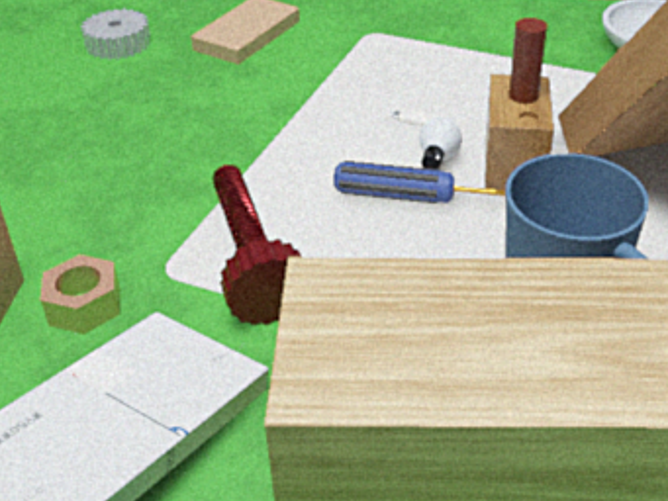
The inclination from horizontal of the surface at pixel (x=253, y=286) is 90°.
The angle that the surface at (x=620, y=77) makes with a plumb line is 0°.
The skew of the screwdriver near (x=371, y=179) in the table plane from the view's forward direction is 76°.
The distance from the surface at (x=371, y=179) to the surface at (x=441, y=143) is 6 centimetres.
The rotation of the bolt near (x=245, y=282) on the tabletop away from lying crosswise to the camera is 73°.
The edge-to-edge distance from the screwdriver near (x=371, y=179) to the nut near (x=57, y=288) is 15 centimetres.
